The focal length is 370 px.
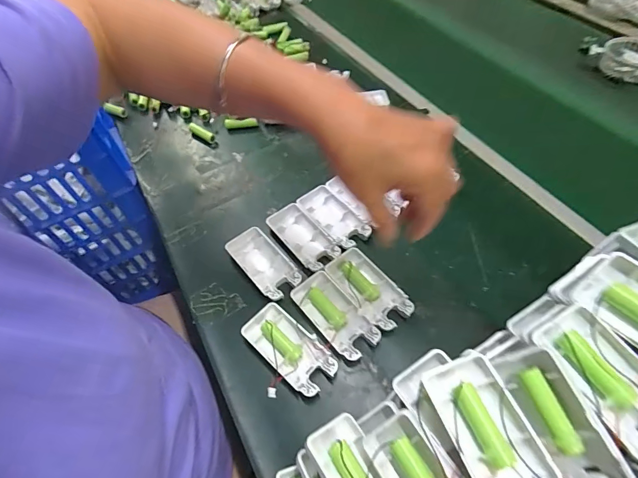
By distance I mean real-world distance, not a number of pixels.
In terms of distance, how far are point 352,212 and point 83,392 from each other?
316 mm

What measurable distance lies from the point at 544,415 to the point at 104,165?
20.33 inches

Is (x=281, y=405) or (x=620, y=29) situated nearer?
(x=281, y=405)

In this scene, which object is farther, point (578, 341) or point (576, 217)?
point (576, 217)

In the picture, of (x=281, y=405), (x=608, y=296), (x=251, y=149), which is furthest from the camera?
(x=251, y=149)

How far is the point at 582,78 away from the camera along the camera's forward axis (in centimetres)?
67.2

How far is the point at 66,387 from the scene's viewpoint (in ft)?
0.666

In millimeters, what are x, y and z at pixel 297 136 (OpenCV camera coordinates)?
(-33, -151, 552)

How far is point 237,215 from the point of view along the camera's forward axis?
47.0 cm

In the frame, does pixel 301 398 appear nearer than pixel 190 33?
No

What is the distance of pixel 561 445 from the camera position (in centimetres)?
22.3

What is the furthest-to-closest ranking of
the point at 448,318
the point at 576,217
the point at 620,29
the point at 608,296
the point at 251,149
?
the point at 620,29
the point at 251,149
the point at 576,217
the point at 448,318
the point at 608,296

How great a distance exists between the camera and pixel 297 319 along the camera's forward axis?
37.2 cm

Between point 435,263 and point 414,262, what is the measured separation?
2.2 centimetres

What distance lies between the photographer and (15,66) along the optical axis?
0.211 metres

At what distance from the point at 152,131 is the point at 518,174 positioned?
53.2 centimetres

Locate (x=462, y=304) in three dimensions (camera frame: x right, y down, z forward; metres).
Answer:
(0.146, 0.067, 0.386)

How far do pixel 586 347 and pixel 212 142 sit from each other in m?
0.501

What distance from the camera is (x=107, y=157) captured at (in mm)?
466

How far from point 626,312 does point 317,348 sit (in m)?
0.234

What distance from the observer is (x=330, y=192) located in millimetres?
467

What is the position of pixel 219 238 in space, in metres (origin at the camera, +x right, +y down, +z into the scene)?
(-0.122, 0.000, 0.450)

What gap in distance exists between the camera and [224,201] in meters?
0.485
